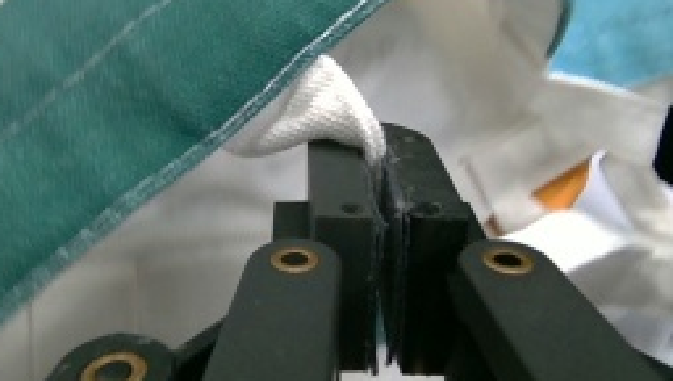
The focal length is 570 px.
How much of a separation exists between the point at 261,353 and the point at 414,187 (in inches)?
1.55

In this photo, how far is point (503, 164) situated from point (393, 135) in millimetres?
155

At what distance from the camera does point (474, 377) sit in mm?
77

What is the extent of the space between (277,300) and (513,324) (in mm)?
26

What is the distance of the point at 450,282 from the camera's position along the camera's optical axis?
0.077 metres

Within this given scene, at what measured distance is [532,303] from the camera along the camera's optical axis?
6.7cm

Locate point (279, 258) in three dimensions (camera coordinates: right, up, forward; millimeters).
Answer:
(-8, -9, 76)

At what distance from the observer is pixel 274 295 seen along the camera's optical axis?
0.067 metres

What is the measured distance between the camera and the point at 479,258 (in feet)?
0.248

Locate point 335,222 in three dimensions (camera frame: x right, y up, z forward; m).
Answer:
(0.000, -0.004, 0.081)

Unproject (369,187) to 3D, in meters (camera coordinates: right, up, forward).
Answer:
(0.005, 0.001, 0.091)

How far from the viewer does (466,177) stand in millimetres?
249

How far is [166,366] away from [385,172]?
0.052 metres

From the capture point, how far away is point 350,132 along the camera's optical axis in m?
0.104

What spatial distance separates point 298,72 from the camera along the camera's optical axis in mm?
111

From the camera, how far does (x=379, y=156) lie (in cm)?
10.2
